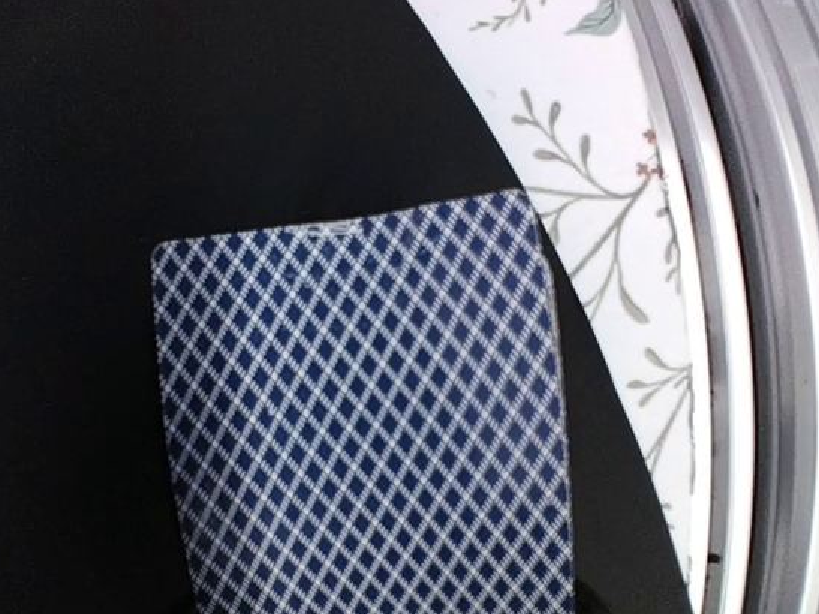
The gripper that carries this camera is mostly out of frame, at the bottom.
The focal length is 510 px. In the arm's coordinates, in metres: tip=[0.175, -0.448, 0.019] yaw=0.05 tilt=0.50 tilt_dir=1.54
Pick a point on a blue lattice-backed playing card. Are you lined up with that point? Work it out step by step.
Blue lattice-backed playing card: at (361, 397)
Spot straight below the gripper: (391, 605)
Offset right in the picture ≈ -0.005 m
Offset up in the picture ≈ 0.043 m
Picture right, in the arm's axes = (cos(yaw), sin(yaw)) = (cos(0.05), sin(0.05)) = (0.999, 0.050)
Picture up, in the arm's axes = (-sin(yaw), cos(yaw)) = (-0.050, 0.999)
Move = offset right * picture right + offset up * picture up = -0.005 * (0.999, 0.050) + 0.043 * (-0.050, 0.999) = (-0.007, 0.043) m
Goal = tip + move = (0.175, -0.448) + (-0.007, 0.043) = (0.168, -0.405) m
Distance to move = sqrt((-0.007)^2 + 0.043^2) = 0.044 m
Lined up (within 0.02 m)? 0.044 >= 0.02, so no
